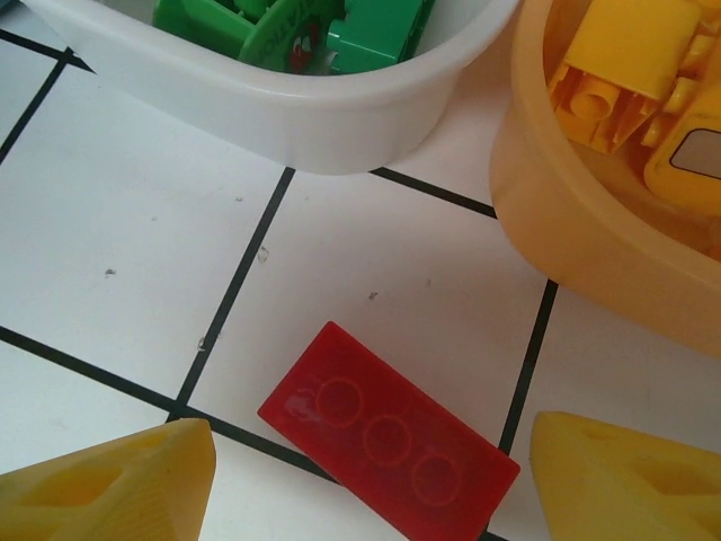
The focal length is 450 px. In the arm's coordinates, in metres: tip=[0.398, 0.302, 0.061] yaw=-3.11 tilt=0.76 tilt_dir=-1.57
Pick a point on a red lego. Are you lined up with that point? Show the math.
Red lego: at (372, 428)
Where the gripper would land if it went straight down: (367, 433)
Error right in the picture ≈ 0.001 m
Error up in the picture ≈ 0.001 m
Picture right, in the arm's axes = (cos(yaw), sin(yaw)) = (cos(-3.11), sin(-3.11)) = (-1.000, -0.032)
Picture up, in the arm's axes = (-sin(yaw), cos(yaw)) = (0.032, -1.000)
Move = error right · picture right + error up · picture up = 0.001 · (-1.000, -0.032) + 0.001 · (0.032, -1.000) = (-0.001, -0.001) m
Goal = tip + move = (0.398, 0.302) + (-0.001, -0.001) = (0.397, 0.301) m
Distance to move = √((-0.001)² + (-0.001)²) = 0.001 m
Lined up (within 0.02 m)? 0.001 < 0.02, so yes
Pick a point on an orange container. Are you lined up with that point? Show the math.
Orange container: at (577, 209)
Where the gripper would land if it went straight down: (367, 433)
Error right in the picture ≈ 0.045 m
Error up in the picture ≈ 0.046 m
Picture right, in the arm's axes = (cos(yaw), sin(yaw)) = (cos(-3.11), sin(-3.11)) = (-1.000, -0.032)
Picture up, in the arm's axes = (-sin(yaw), cos(yaw)) = (0.032, -1.000)
Move = error right · picture right + error up · picture up = 0.045 · (-1.000, -0.032) + 0.046 · (0.032, -1.000) = (-0.044, -0.047) m
Goal = tip + move = (0.398, 0.302) + (-0.044, -0.047) = (0.354, 0.255) m
Distance to move = √((-0.044)² + (-0.047)²) = 0.064 m
Lined up (within 0.02 m)? 0.064 ≥ 0.02, so no
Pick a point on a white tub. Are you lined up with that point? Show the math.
White tub: at (349, 123)
Where the gripper would land if it went straight down: (367, 433)
Error right in the picture ≈ -0.004 m
Error up in the picture ≈ 0.076 m
Picture right, in the arm's axes = (cos(yaw), sin(yaw)) = (cos(-3.11), sin(-3.11)) = (-1.000, -0.032)
Picture up, in the arm's axes = (-sin(yaw), cos(yaw)) = (0.032, -1.000)
Move = error right · picture right + error up · picture up = -0.004 · (-1.000, -0.032) + 0.076 · (0.032, -1.000) = (0.006, -0.076) m
Goal = tip + move = (0.398, 0.302) + (0.006, -0.076) = (0.404, 0.226) m
Distance to move = √(0.006² + (-0.076)²) = 0.076 m
Lined up (within 0.02 m)? 0.076 ≥ 0.02, so no
